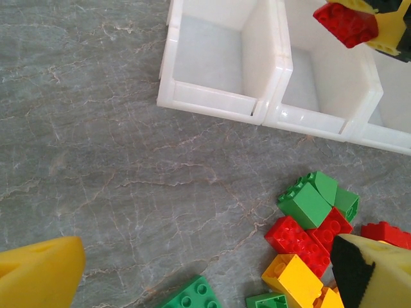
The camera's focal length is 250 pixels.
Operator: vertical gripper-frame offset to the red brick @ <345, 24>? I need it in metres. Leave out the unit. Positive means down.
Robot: -0.080
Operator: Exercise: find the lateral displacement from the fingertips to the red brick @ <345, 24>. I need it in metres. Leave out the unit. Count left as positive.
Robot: -0.139
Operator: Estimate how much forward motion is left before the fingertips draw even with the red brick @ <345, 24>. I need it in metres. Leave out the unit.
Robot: 0.215
